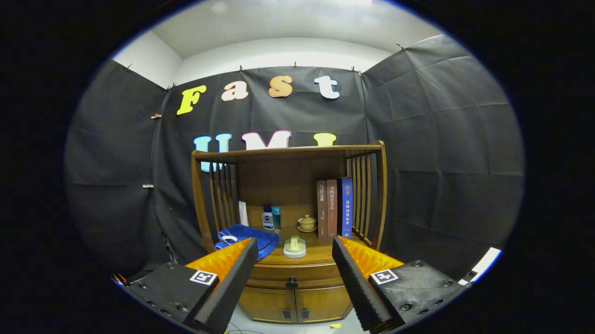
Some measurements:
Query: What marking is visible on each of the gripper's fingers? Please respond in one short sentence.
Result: Each finger bears a square black-and-white fiducial marker.
Query: Estimate how far from the lens the countertop seen at (317, 253) is. In mm, please. Digits only.
Result: 446
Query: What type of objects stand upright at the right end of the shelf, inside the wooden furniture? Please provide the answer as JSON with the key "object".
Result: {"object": "books"}
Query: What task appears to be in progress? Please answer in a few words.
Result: Handling items on a wooden cabinet
Query: I want to know how far the blue cloth seen at (246, 233) is from the camera. In mm, please. Digits only.
Result: 495
